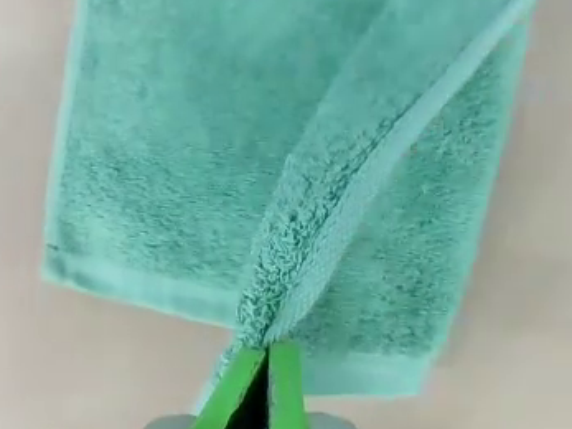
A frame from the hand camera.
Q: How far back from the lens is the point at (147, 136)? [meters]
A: 0.259 m
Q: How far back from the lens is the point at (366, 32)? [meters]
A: 0.233 m
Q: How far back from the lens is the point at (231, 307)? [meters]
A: 0.274 m
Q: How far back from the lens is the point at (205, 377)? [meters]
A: 0.285 m
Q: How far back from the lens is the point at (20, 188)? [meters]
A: 0.273 m
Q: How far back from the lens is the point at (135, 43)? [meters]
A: 0.250 m
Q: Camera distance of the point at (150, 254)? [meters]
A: 0.272 m
